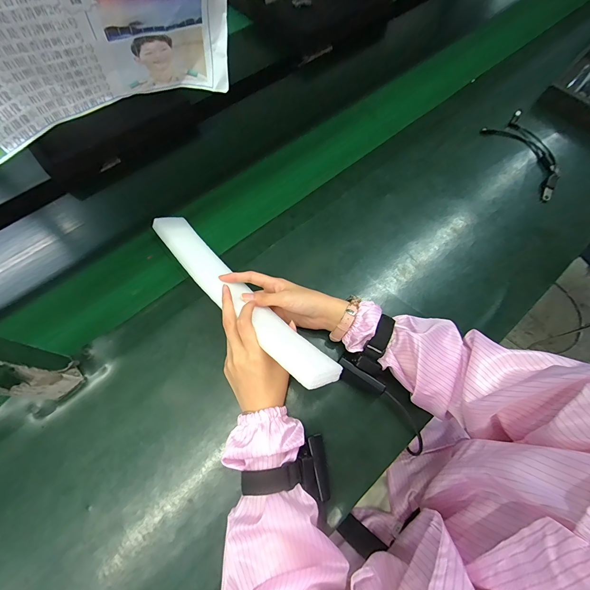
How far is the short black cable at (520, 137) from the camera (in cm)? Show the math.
Opposite edges: (485, 127), (550, 199)
True size ≈ 19.4 cm
Size in pixels = √((550 - 485)² + (199 - 127)²) = 97 px
Focal length ≈ 300 px
Depth = focal length · true size / size in pixels = 300 · 19.4 / 97 = 60.0 cm
